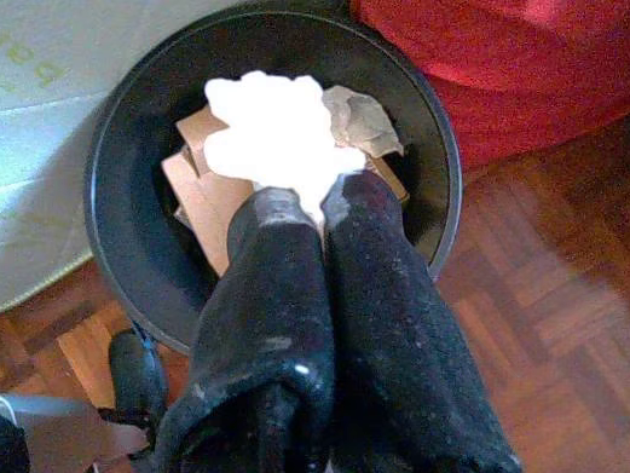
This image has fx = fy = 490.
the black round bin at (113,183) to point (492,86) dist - 33 cm
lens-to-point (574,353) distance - 64 cm
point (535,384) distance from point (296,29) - 53 cm
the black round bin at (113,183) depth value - 43 cm
